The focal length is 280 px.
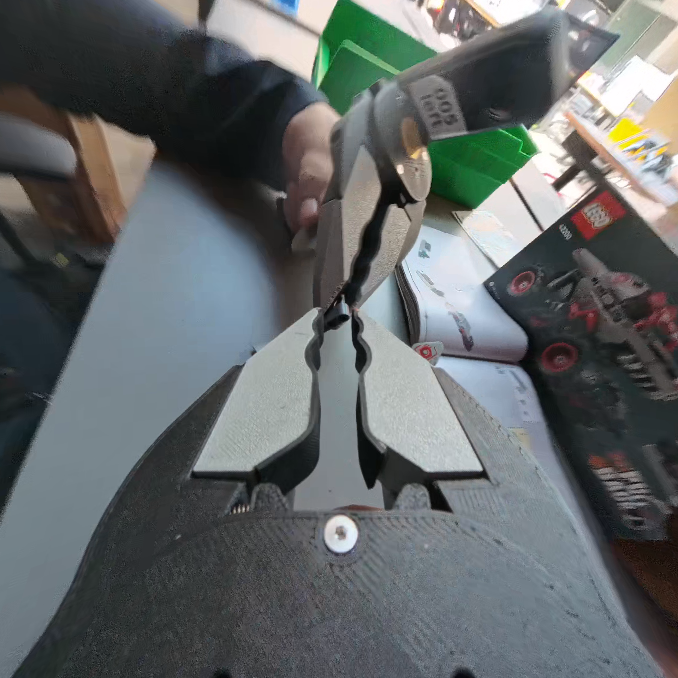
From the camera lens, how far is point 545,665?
37mm

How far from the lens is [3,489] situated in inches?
7.36

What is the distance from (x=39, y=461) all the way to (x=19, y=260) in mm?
1108

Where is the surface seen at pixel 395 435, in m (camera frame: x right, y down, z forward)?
(0.014, 0.024, 0.072)

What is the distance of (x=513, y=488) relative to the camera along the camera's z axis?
2.40 inches

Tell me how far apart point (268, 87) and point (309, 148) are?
74mm

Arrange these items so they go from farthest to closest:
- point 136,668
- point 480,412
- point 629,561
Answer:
point 629,561, point 480,412, point 136,668

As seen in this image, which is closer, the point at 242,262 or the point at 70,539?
the point at 70,539

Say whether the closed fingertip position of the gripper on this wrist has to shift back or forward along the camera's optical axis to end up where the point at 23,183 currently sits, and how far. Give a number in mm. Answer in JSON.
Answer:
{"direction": "forward", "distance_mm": 658}

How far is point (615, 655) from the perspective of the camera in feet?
0.132

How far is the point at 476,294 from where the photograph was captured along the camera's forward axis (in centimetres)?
32.1

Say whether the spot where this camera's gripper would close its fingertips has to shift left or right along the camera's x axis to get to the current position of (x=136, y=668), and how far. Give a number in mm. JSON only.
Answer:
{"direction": "left", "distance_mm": 26}

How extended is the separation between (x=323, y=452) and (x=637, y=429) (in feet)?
0.768

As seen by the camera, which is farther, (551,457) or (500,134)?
(500,134)

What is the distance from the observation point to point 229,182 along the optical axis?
0.915ft

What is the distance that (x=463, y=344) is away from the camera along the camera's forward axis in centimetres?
26.1

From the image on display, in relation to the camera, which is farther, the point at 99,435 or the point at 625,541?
the point at 625,541

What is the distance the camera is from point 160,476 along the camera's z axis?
0.062m

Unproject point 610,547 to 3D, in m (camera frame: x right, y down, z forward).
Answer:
(0.215, 0.165, 0.225)

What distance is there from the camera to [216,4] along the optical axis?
1.533 feet

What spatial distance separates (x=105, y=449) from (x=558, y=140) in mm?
5119

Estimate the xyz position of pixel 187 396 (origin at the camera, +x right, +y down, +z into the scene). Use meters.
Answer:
(-0.091, 0.034, 0.171)

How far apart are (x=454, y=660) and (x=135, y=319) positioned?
8.37 inches

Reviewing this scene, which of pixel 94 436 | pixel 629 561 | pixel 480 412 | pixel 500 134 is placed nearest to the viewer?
pixel 480 412

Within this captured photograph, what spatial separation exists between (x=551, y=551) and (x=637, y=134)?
2464 millimetres

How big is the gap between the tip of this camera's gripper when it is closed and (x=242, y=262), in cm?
12.5

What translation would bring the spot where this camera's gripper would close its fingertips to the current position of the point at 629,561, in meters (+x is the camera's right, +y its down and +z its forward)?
(0.220, 0.183, 0.063)
